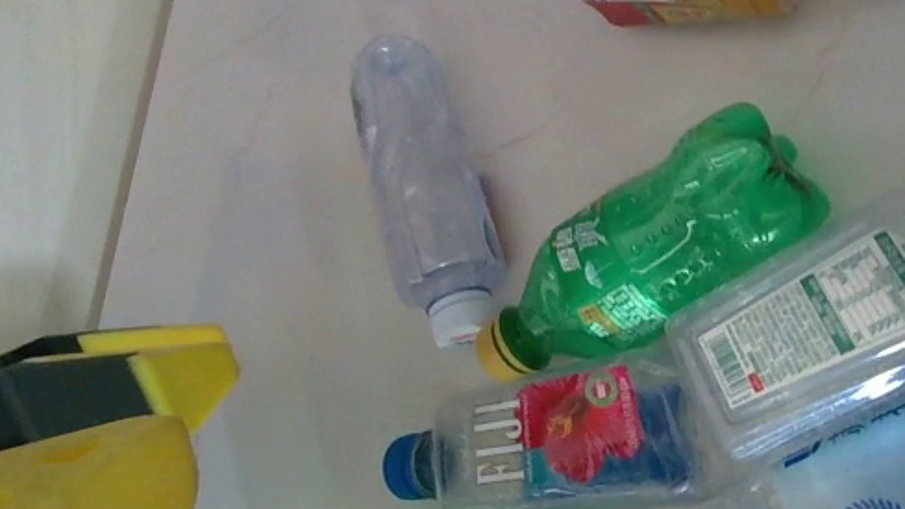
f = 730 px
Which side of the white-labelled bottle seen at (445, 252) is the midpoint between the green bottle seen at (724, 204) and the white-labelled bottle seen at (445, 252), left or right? Right.
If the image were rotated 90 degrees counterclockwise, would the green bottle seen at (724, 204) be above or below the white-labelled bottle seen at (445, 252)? Above.
